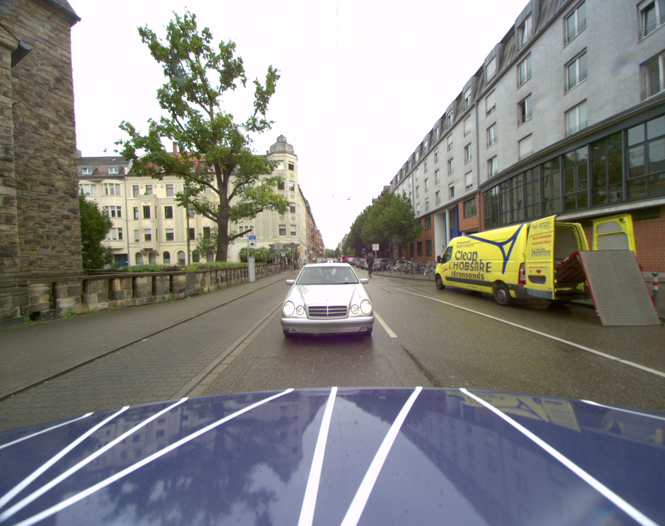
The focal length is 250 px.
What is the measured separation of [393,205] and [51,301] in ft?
112

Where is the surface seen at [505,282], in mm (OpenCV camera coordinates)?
(5190, 582, 7398)

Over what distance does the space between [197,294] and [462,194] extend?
26.4 metres

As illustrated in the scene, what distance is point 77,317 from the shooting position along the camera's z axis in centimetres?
695

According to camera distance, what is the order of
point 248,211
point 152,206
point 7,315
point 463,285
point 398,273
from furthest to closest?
point 152,206 → point 248,211 → point 398,273 → point 463,285 → point 7,315

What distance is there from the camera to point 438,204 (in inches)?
1285

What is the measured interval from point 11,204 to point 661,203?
71.0 feet

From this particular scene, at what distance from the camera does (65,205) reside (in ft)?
30.2

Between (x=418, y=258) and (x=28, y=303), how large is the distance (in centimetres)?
4057

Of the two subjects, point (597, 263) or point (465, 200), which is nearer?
point (597, 263)

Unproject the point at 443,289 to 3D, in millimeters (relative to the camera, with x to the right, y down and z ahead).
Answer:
(5220, 1246, 11662)

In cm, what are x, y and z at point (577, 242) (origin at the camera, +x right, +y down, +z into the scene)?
(692, -58, 693)

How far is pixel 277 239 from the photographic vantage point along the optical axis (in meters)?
40.0

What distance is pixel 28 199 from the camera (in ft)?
27.4

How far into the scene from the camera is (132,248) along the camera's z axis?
4072cm

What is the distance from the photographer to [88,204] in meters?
13.5

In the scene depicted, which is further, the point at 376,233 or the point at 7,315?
the point at 376,233

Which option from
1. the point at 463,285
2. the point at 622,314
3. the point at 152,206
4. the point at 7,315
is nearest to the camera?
the point at 622,314

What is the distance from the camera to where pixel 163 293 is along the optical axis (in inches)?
355

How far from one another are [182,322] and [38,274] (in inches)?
244

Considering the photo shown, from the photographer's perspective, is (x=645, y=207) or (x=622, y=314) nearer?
(x=622, y=314)

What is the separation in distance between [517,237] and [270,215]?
3756 centimetres

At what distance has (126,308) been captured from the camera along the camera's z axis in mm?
8006
